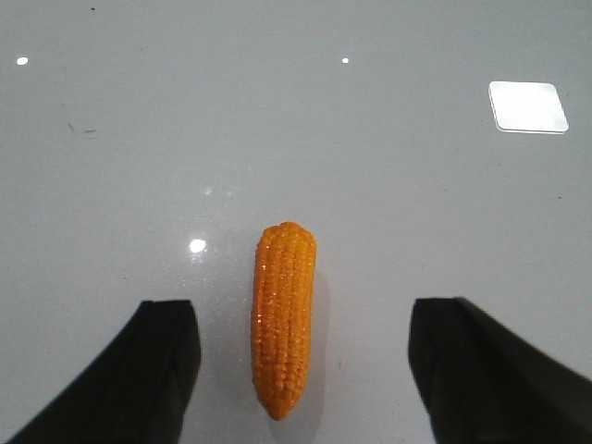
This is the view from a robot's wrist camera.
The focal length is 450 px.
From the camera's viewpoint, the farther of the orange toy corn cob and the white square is the white square.
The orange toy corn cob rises 43mm from the work surface.
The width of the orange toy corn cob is 39mm.
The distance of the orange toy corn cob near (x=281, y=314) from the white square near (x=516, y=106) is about 341mm.
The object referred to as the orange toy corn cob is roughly 134mm long.
